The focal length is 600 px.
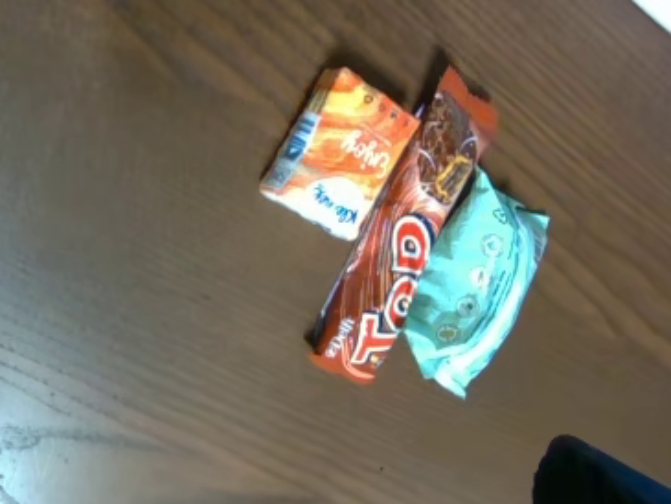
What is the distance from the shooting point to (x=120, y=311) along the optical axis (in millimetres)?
298

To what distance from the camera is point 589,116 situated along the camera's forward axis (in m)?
0.400

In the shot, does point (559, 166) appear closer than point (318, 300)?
No

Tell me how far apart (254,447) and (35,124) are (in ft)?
0.716

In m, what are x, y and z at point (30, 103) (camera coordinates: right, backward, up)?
(-0.141, -0.258, 0.069)

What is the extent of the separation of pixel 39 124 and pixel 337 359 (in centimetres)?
19.8

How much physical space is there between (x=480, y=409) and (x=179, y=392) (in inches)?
8.27

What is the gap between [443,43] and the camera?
34.3cm

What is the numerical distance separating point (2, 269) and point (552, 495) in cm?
26.0

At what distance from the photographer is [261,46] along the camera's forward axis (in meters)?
0.299

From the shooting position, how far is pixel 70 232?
27.9 cm

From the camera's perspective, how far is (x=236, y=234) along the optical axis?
0.316 meters

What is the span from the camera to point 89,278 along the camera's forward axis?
0.943 ft

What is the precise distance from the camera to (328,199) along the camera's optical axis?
300mm

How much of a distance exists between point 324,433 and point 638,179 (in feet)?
0.883

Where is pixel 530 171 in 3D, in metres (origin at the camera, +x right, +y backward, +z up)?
(0.118, -0.390, 0.049)

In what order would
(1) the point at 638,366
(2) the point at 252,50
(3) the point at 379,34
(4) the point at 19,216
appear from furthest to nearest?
(1) the point at 638,366
(3) the point at 379,34
(2) the point at 252,50
(4) the point at 19,216

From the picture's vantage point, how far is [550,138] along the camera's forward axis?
1.282 ft

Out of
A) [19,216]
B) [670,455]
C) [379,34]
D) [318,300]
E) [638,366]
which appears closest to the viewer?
[19,216]

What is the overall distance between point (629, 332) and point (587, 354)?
39 millimetres

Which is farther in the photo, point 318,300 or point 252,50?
point 318,300

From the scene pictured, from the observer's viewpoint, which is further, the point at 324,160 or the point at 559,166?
the point at 559,166

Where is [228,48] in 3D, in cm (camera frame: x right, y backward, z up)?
(-5.3, -29.2, 10.1)
